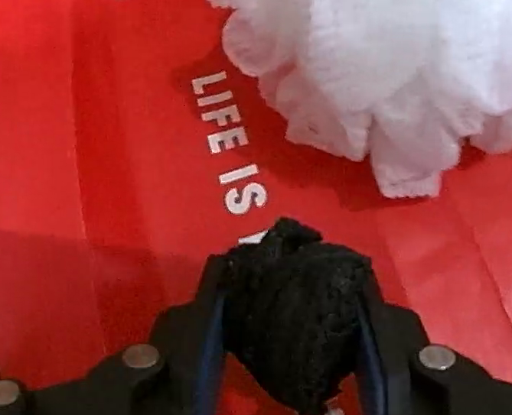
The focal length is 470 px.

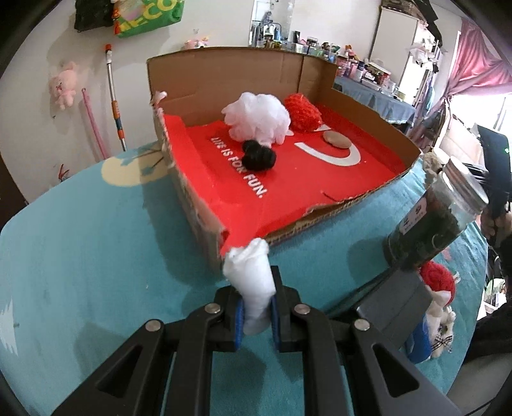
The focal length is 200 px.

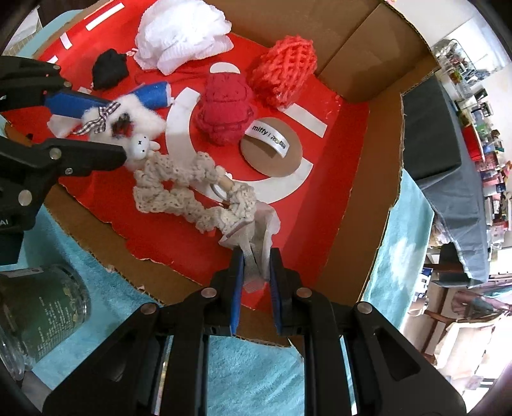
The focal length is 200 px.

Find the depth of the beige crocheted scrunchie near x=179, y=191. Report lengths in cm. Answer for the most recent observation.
11.4
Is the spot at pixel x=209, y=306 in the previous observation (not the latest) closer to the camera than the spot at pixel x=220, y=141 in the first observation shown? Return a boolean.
True
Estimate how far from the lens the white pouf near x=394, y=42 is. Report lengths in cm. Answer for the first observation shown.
9.3
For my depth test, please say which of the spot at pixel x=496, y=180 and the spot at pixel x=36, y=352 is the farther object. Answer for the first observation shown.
spot at pixel x=496, y=180
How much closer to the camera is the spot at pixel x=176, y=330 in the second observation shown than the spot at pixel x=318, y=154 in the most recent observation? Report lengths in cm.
11.0
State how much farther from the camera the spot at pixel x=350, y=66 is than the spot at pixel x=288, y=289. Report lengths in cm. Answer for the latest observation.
8.1
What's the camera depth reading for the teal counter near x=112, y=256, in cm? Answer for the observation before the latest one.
15.1
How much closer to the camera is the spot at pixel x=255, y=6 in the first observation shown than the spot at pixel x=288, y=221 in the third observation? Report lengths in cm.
5.2
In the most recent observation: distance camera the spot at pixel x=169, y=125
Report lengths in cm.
14.2
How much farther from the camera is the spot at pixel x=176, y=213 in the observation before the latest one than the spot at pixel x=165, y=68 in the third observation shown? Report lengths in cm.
5.6
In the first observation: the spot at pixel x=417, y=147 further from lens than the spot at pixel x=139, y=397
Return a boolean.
True
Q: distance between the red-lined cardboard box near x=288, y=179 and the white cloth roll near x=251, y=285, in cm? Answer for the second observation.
17.1
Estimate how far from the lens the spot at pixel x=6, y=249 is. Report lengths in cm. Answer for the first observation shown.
12.0
